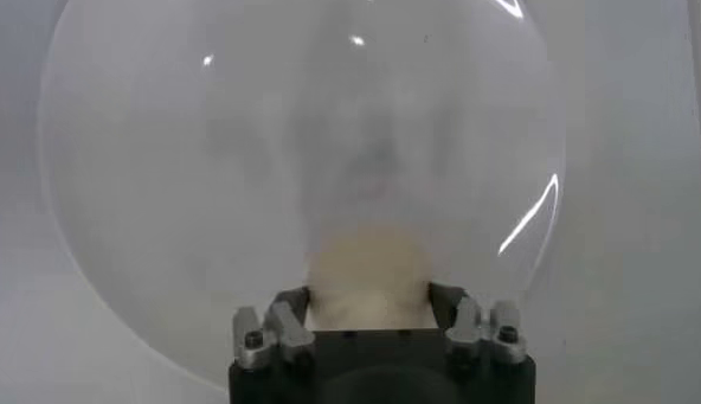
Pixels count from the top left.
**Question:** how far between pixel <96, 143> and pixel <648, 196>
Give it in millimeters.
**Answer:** 383 mm

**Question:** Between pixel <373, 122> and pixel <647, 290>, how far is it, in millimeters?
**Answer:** 247 mm

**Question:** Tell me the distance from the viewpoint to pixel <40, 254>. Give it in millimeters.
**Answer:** 228 mm

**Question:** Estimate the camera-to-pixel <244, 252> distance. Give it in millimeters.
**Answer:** 242 mm

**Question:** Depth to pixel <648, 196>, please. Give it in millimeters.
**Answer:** 296 mm

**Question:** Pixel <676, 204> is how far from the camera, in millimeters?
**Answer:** 299 mm

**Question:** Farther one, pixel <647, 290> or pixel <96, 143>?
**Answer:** pixel <647, 290>

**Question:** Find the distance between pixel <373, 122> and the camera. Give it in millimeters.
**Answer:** 263 mm

